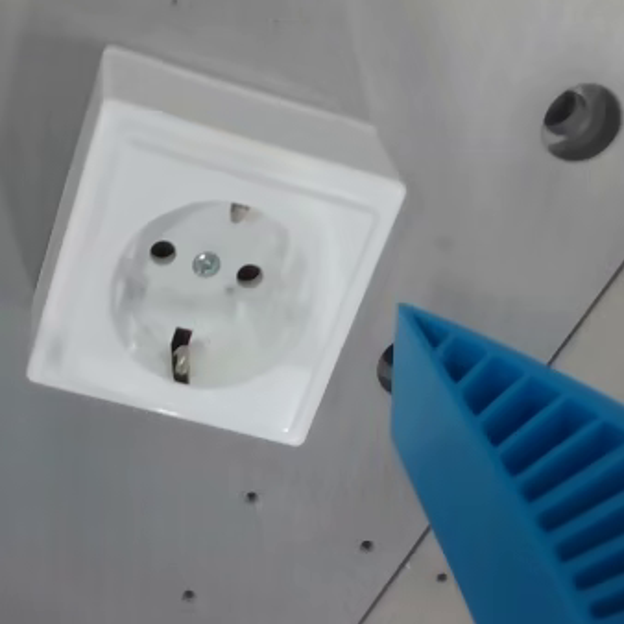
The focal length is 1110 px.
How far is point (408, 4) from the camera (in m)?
0.246
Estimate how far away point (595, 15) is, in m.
0.250
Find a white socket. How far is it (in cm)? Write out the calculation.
Pixel: (229, 211)
Endpoints: (169, 415), (263, 94)
Size in the image = sqrt((263 - 169)^2 + (415 - 94)^2) = 334 px
Actual size: about 7.4 cm
Distance from the camera = focal length * actual size / size in the image = 1110 * 7.4 / 334 = 24.6 cm
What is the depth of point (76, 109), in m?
0.252
